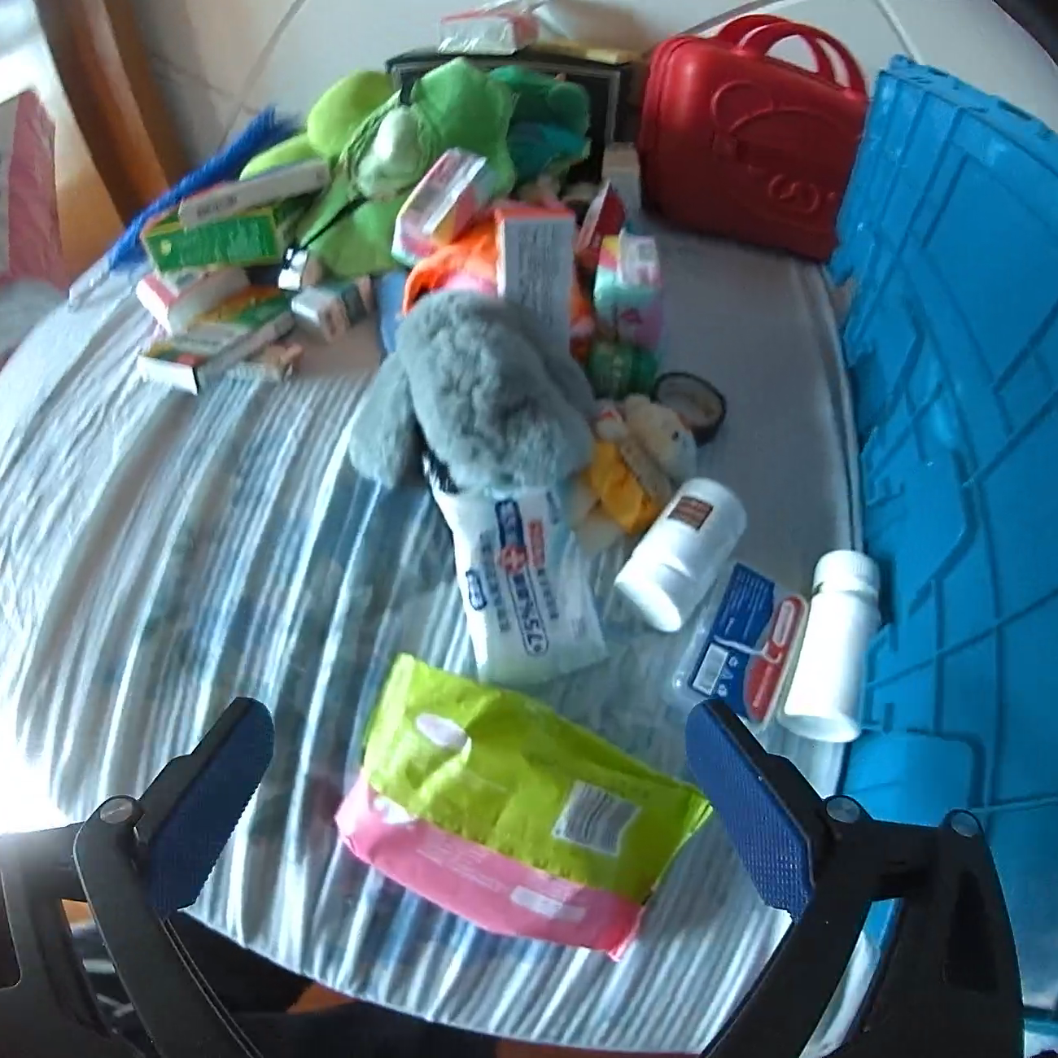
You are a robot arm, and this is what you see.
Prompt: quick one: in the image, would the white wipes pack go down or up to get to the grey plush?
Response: Up.

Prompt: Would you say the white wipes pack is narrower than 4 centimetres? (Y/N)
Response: N.

